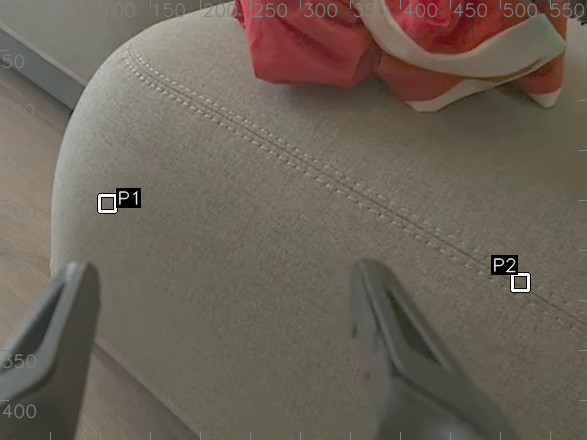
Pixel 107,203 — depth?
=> about 0.435 m
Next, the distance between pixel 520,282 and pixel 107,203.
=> about 0.271 m
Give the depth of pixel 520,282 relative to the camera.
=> about 0.320 m
